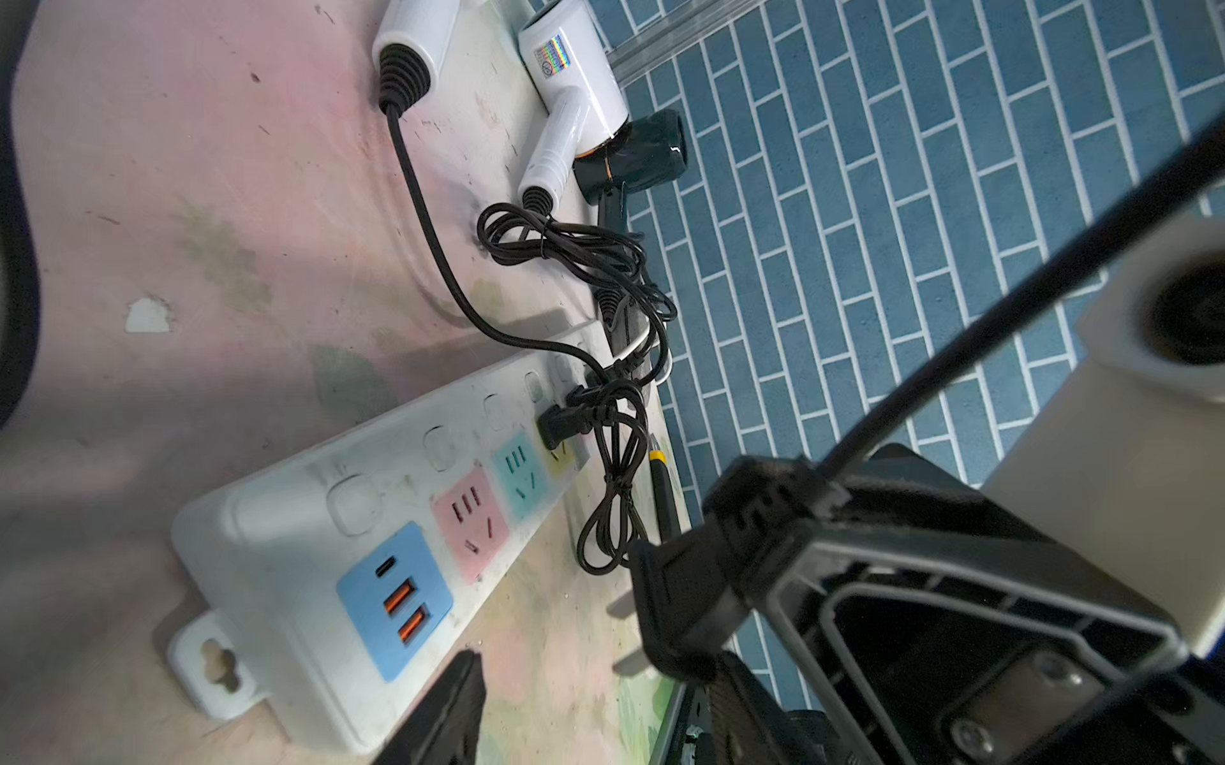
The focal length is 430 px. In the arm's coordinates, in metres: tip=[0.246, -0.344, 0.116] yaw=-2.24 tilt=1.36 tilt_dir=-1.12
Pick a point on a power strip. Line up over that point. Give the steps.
Power strip: pixel (346, 556)
Spot straight below the gripper: (375, 670)
Error right in the picture ≈ -0.018 m
Error up in the picture ≈ 0.025 m
Picture right, in the arm's axes = (cos(yaw), sin(yaw)) = (cos(-2.24), sin(-2.24)) = (-0.620, -0.784)
Picture up, in the arm's axes = (-sin(yaw), cos(yaw)) = (0.784, -0.620)
Move = error right × picture right + error up × picture up = -0.018 × (-0.620, -0.784) + 0.025 × (0.784, -0.620) = (0.031, -0.001) m
New position = tip + move = (0.246, -0.344) + (0.031, -0.001) = (0.277, -0.345) m
Distance to move = √(0.031² + (-0.001)²) = 0.031 m
Lined up before moving (within 0.02 m)? 0.031 ≥ 0.02, so no
